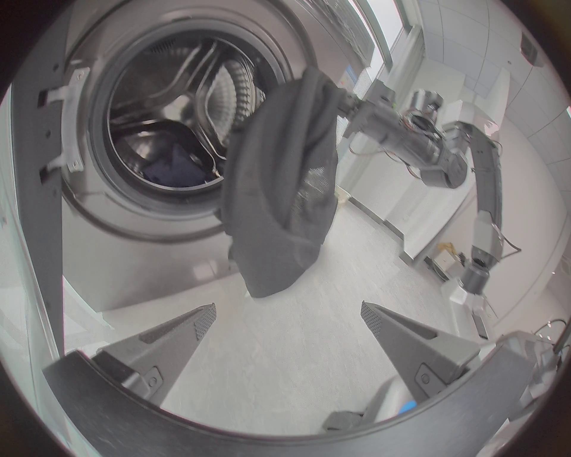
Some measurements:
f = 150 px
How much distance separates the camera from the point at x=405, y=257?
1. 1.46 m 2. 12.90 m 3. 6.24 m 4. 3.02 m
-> 1.
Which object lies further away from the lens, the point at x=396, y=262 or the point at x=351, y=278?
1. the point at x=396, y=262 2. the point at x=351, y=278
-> 1.
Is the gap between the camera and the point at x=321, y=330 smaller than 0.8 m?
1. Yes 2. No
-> 1.
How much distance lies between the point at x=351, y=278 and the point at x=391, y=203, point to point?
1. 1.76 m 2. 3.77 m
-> 1.
